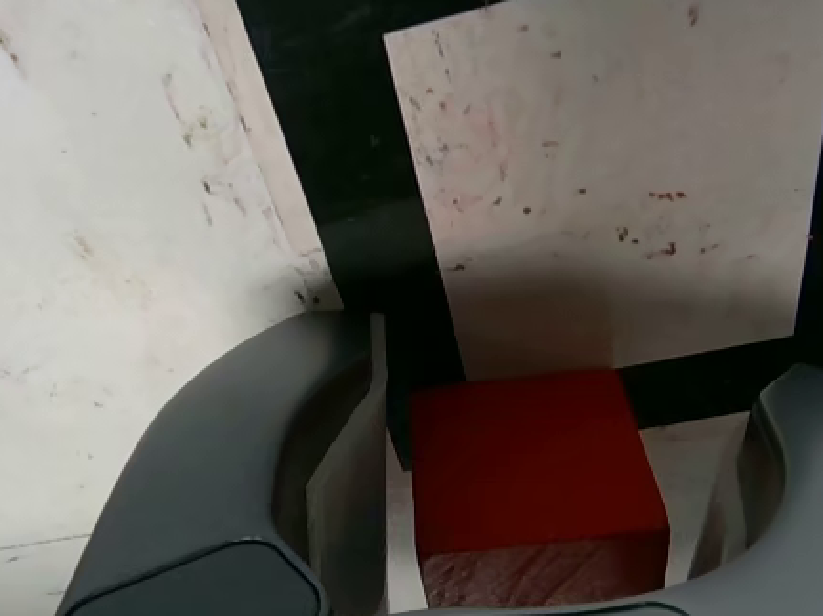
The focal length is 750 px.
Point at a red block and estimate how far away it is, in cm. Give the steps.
Pixel: (539, 508)
Edge pixels: (415, 500), (653, 481)
Apparent size = sqrt((653 - 415)^2 + (500 - 481)^2) = 239 px
Real size ≈ 3.8 cm
Distance from the camera = focal length * real size / apparent size = 750 * 3.8 / 239 = 11.9 cm
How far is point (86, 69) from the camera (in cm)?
10.7
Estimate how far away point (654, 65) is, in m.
0.106
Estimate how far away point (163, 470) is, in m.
0.086
